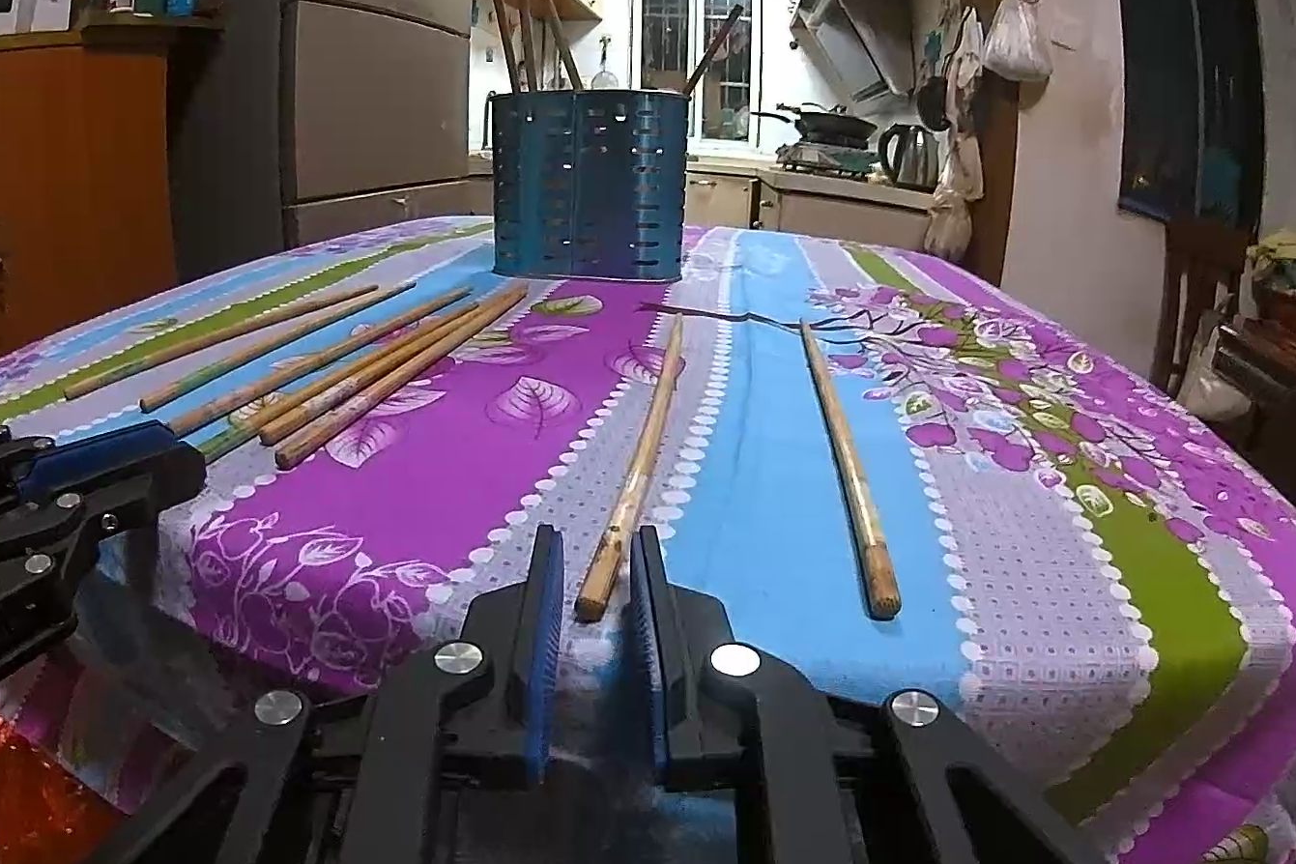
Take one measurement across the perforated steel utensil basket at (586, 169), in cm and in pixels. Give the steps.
Physical size ≈ 14.1 cm
Opposite edges: (494, 181), (684, 186)
Apparent size = sqrt((684 - 494)^2 + (186 - 181)^2) = 190 px
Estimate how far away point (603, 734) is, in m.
0.108
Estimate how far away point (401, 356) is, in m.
0.261
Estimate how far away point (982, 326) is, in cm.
33.5
